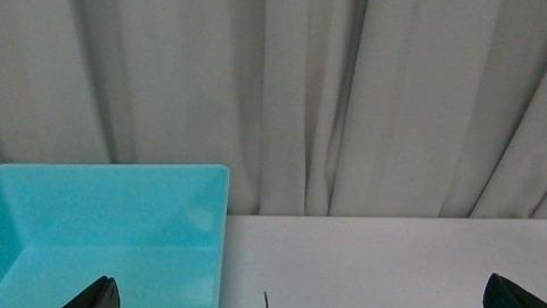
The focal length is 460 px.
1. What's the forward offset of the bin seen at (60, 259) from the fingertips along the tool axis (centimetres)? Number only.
30.5
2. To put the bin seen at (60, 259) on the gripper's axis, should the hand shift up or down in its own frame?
down
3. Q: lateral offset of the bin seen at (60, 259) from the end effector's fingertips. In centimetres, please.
left by 21.5
